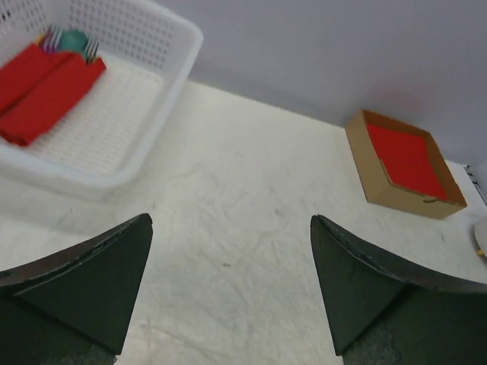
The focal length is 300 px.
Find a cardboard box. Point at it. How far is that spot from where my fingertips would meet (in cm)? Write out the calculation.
Where the fingertips would meet: at (231, 220), depth: about 14.9 cm
Cardboard box: at (381, 190), depth: about 54.7 cm
Forward = object depth - fingertip depth = 54.7 - 14.9 = 39.8 cm
Right of the fingertips: about 26.1 cm
Down from the fingertips: about -0.9 cm
Total distance = sqrt(forward^2 + right^2 + down^2) = sqrt(39.8^2 + 26.1^2 + (-0.9)^2) = 47.6 cm
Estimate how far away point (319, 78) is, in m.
0.61
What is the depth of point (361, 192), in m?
0.58
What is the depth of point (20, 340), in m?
0.06
